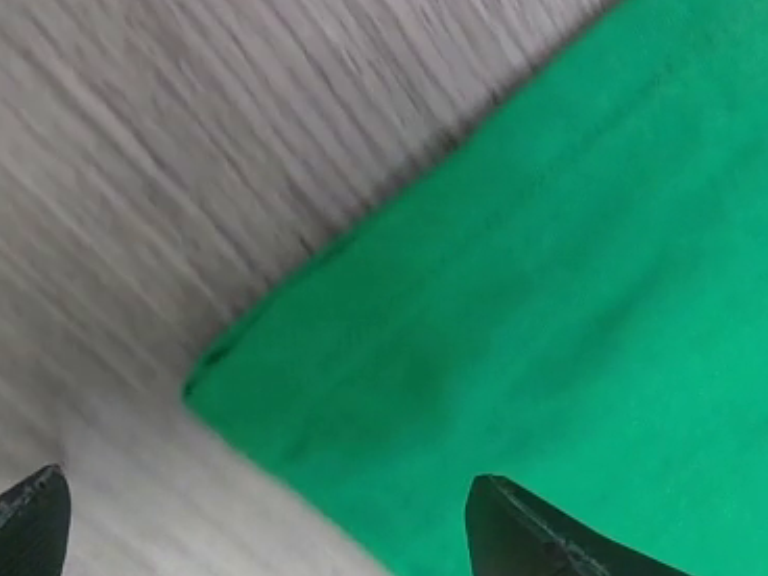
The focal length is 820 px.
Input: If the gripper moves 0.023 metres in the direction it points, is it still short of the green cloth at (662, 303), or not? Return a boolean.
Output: True
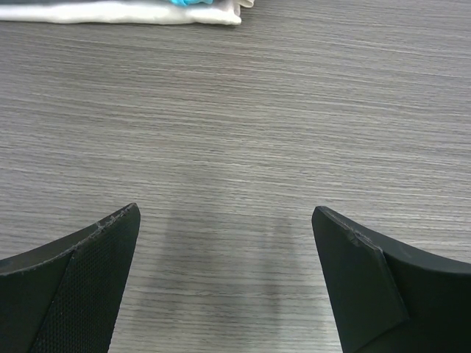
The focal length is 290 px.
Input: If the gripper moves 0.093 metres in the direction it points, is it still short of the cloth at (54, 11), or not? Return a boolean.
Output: True
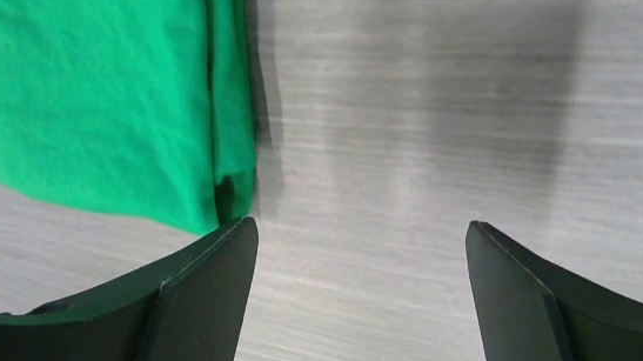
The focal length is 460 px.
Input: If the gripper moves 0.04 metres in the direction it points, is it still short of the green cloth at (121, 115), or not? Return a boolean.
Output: True
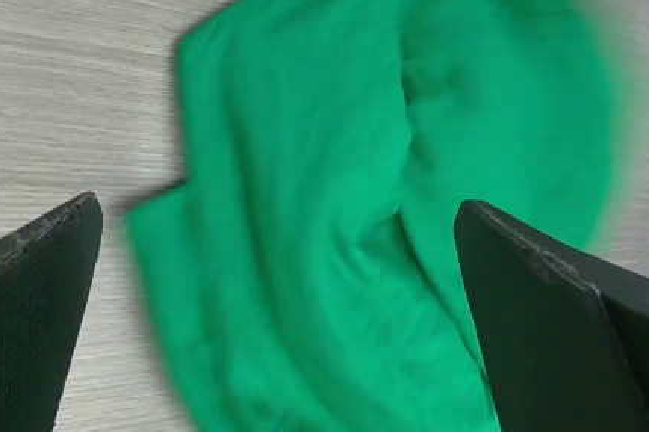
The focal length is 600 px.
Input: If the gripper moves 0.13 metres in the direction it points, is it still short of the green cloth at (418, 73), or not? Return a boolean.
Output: True
